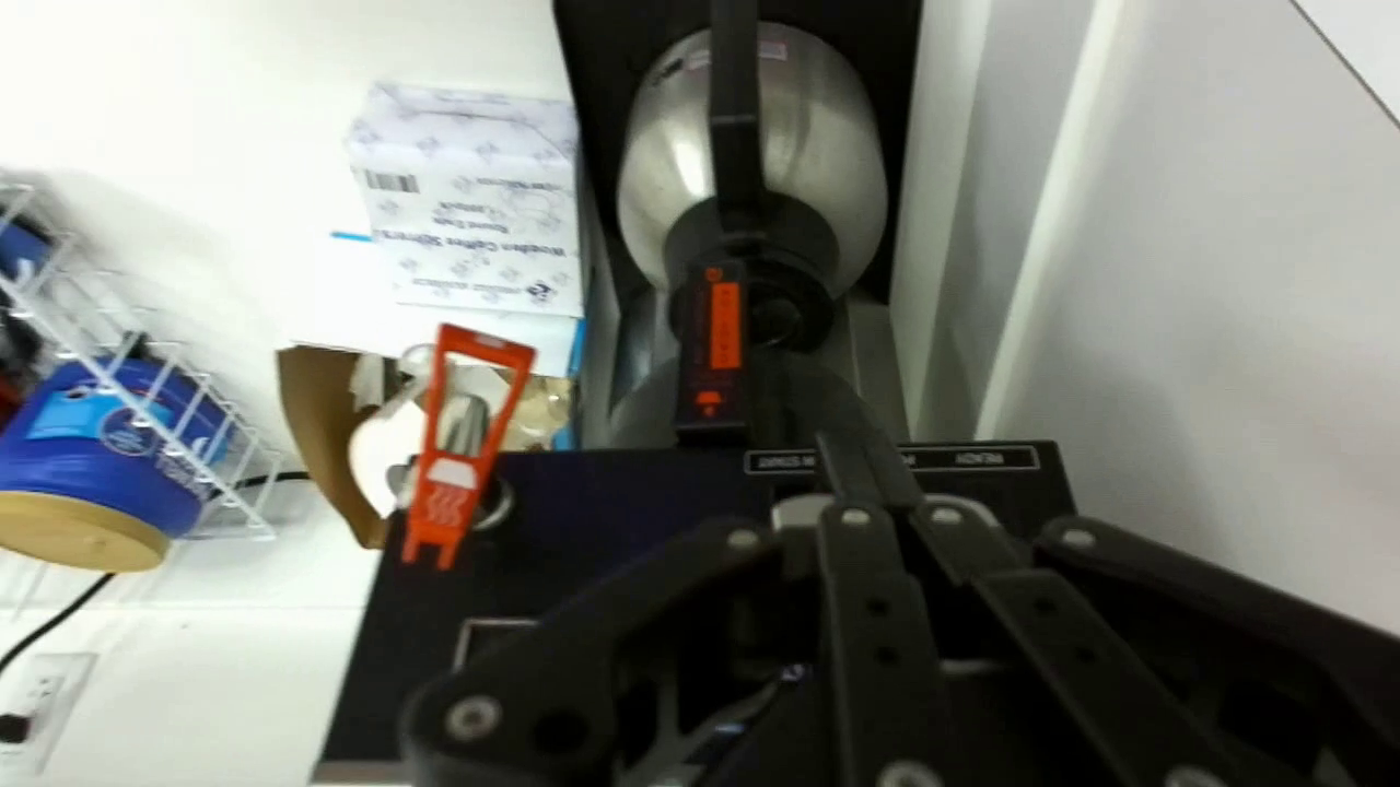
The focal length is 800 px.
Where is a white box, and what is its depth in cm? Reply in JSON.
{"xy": [464, 154], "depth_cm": 50.6}
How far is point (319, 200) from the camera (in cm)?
61.9
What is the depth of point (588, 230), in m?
0.58
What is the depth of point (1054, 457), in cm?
25.7
